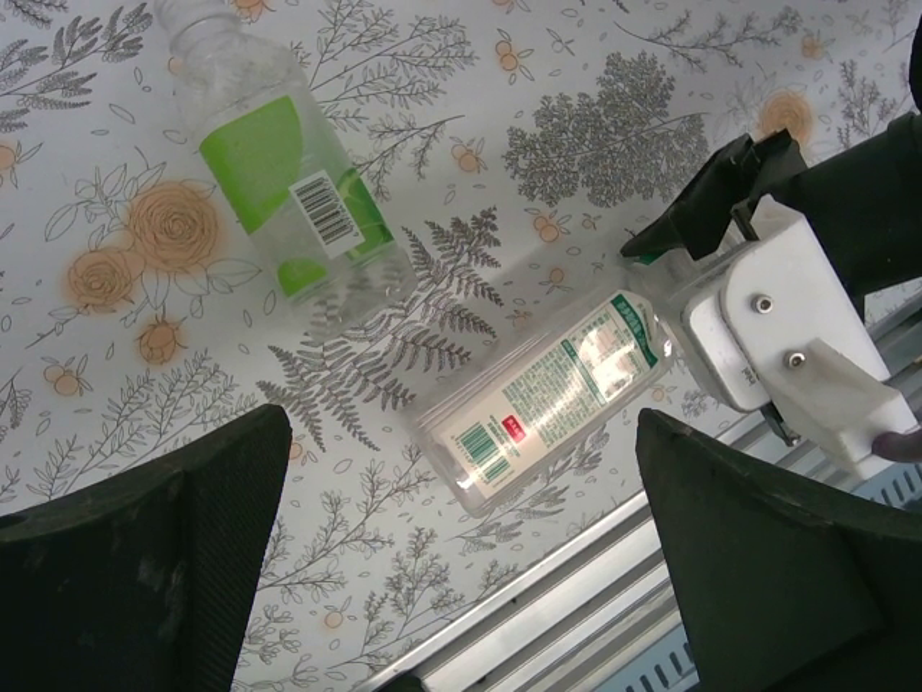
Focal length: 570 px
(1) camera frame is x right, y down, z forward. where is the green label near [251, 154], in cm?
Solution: [-8.3, -7.8, 22.7]
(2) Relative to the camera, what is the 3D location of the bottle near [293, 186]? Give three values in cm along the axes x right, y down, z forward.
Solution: [-6.7, -6.6, 23.1]
